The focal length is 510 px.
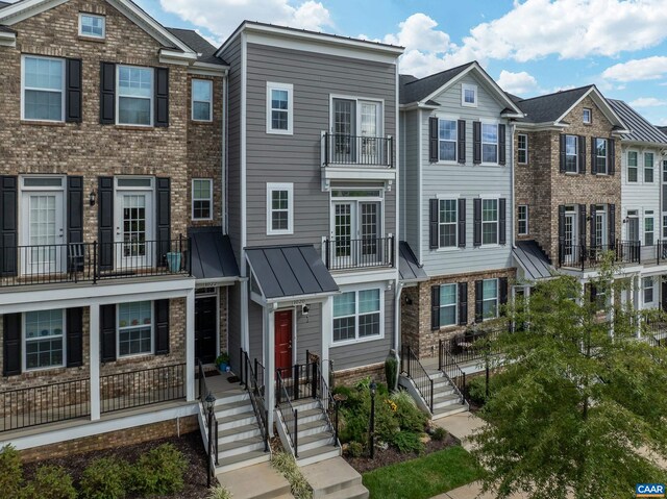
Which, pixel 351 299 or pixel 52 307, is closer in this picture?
pixel 52 307

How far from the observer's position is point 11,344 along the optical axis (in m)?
12.1

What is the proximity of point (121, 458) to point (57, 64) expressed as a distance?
373 inches

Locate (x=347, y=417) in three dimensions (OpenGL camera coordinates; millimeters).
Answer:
(379, -4521, -13656)

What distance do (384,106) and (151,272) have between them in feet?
29.2

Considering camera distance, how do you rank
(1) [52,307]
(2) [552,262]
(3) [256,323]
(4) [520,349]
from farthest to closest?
(2) [552,262] → (3) [256,323] → (1) [52,307] → (4) [520,349]

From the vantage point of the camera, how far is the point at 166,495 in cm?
1057

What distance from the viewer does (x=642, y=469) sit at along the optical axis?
25.9 feet

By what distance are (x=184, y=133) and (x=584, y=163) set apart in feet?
55.4

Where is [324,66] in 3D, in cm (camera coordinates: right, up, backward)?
(-27, 558, -1541)

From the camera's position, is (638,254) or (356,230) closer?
(356,230)

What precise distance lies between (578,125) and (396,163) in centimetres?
1024

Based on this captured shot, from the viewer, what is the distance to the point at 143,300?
508 inches

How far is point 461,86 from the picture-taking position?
1842cm

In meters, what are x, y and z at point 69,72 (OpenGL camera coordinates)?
(-6.44, 4.32, -12.35)

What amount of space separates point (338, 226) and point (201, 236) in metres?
4.23

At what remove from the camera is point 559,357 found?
8.67 m

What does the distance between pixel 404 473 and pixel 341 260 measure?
6.42 m

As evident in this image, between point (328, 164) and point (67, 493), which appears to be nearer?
point (67, 493)

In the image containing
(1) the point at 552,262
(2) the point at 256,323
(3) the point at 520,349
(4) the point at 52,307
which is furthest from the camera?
(1) the point at 552,262

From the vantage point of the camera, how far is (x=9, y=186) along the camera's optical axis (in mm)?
11891

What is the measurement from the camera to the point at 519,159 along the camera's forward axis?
21000 millimetres

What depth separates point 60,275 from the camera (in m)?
12.5
